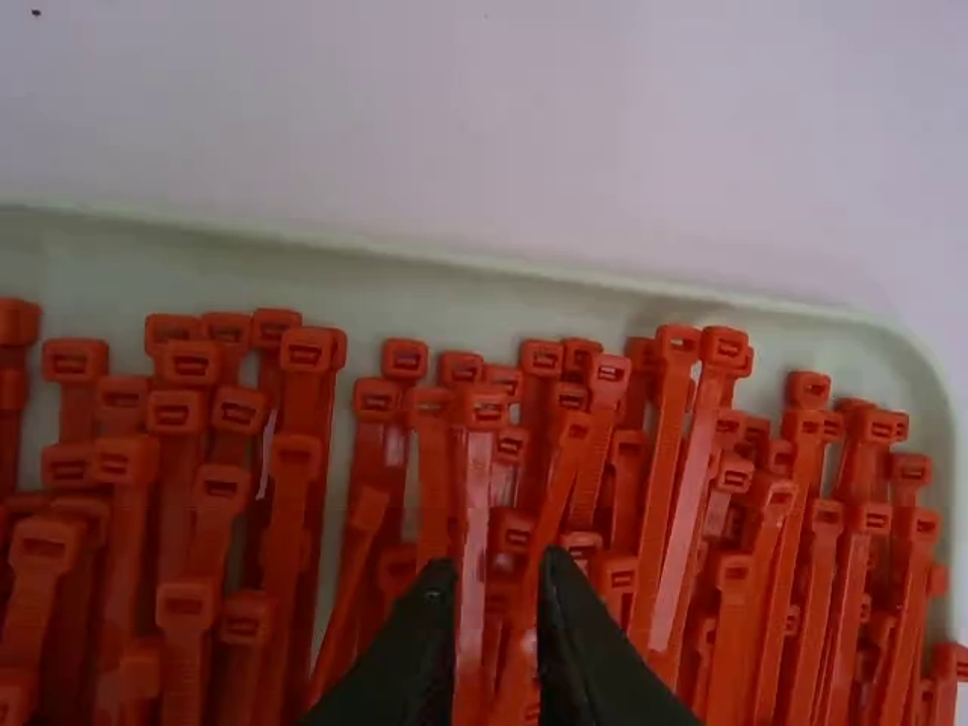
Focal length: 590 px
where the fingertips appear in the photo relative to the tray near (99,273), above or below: below
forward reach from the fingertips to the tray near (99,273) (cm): 3.6
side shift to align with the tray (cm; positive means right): -7.5
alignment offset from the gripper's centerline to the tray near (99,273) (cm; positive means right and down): -7.5, -4.1
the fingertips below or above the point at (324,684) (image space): above
